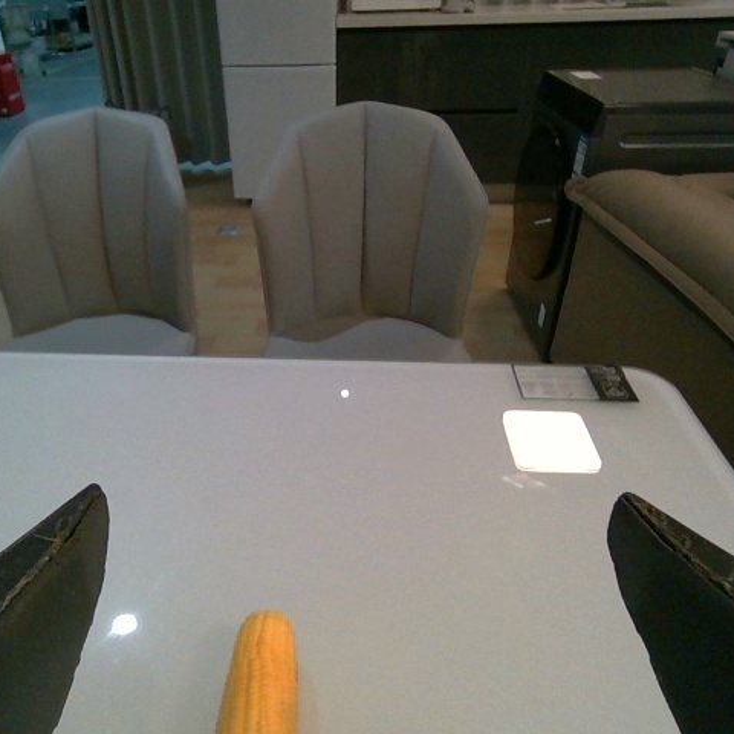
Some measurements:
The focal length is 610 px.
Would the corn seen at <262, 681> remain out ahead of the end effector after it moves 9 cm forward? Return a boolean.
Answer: true
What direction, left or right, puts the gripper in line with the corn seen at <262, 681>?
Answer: left
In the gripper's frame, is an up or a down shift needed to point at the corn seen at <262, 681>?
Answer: down
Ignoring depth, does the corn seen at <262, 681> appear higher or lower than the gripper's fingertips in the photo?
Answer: lower
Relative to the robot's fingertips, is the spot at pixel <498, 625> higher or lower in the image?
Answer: lower
